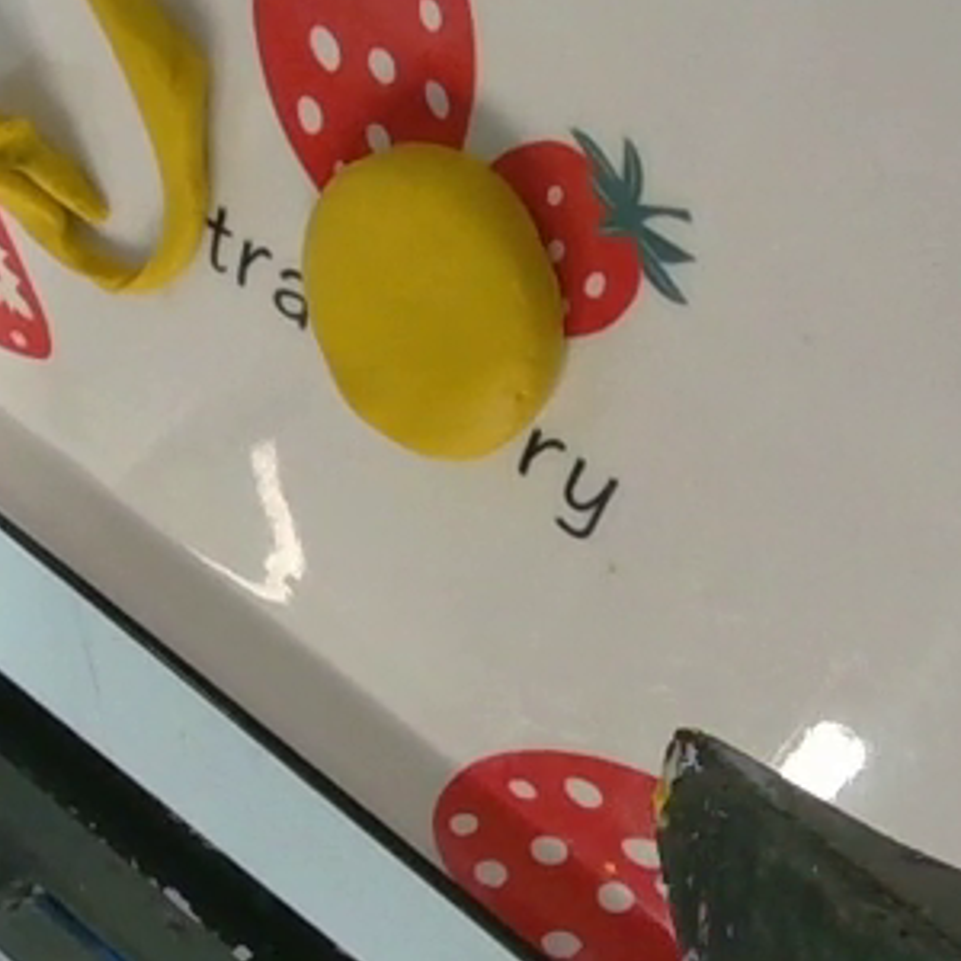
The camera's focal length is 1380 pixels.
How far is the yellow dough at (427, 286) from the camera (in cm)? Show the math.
True size ≈ 5.2 cm
Opposite edges: (372, 158), (496, 447)
Size in the image = √((496 - 372)² + (447 - 158)²) = 314 px
Depth = focal length · true size / size in the image = 1380 · 5.2 / 314 = 22.9 cm
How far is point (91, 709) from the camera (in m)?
0.403
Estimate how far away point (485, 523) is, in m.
0.260
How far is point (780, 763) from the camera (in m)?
0.241
